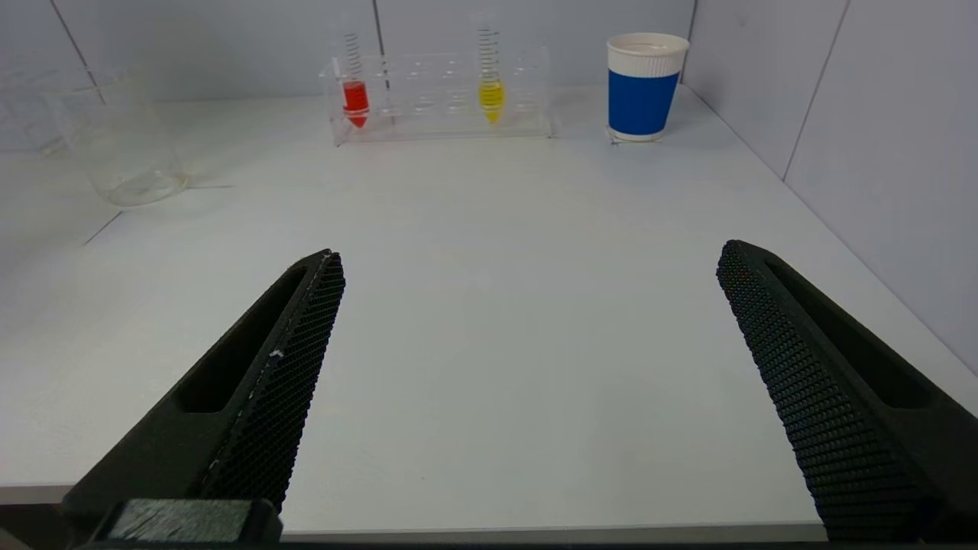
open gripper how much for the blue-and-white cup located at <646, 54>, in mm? Around 63mm across.
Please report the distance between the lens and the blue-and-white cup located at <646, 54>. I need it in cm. It's 45.4cm away.
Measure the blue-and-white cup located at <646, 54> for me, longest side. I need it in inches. Roughly 4.4in.
